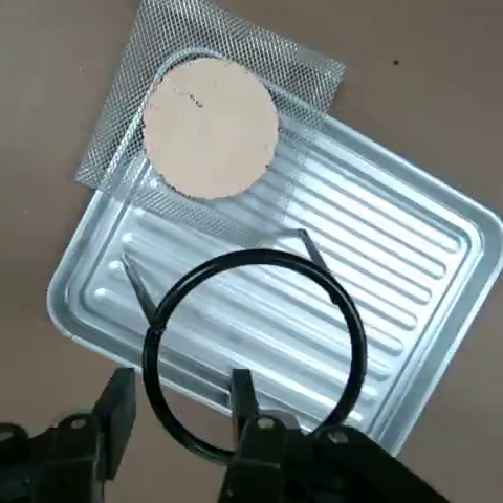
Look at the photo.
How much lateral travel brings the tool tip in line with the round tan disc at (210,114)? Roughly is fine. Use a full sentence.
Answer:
Measured sideways from the fingers, the position of the round tan disc at (210,114) is 9 millimeters to the right.
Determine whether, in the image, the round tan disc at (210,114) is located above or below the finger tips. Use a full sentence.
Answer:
In the image, the round tan disc at (210,114) is above the finger tips.
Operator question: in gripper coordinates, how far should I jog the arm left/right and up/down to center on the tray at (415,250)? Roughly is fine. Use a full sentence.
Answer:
In the gripper frame, pointing the fingers straight at the tray at (415,250) calls for a shift of 148 millimeters to the right and 39 millimeters up.
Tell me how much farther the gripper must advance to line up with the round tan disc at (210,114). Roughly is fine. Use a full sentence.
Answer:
Along the gripper's pointing direction, the round tan disc at (210,114) lies ahead of the fingertips by 108 millimeters.
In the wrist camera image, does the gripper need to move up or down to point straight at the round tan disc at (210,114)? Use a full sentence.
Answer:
Going by the hand-eye camera, the hand must shift toward the round tan disc at (210,114) up.
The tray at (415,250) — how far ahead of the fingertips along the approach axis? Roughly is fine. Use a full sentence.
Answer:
In the pointing direction, the distance still to close between the jaws and the tray at (415,250) is 128 millimeters.
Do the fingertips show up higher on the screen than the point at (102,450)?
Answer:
Yes.
